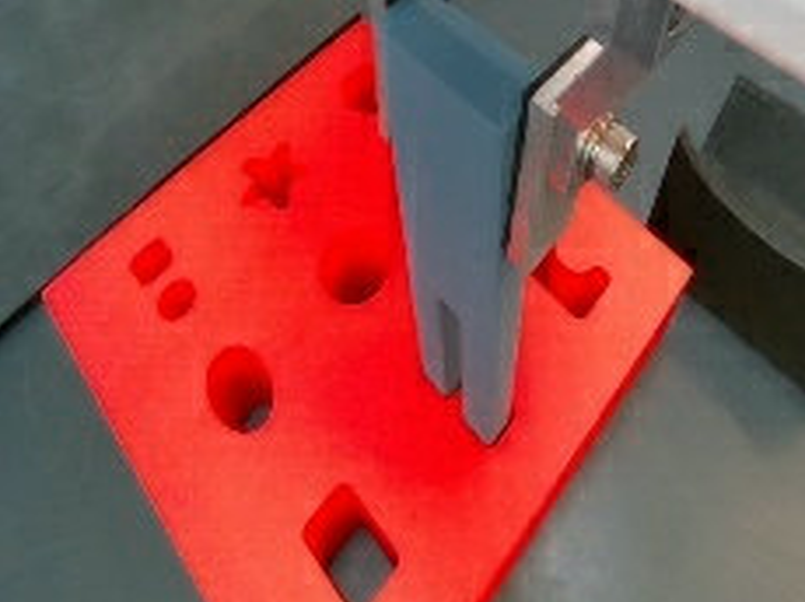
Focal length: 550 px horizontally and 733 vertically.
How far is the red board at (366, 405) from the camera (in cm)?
25.2
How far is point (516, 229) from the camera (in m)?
0.127
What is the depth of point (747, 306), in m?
0.284
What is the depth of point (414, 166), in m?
0.143
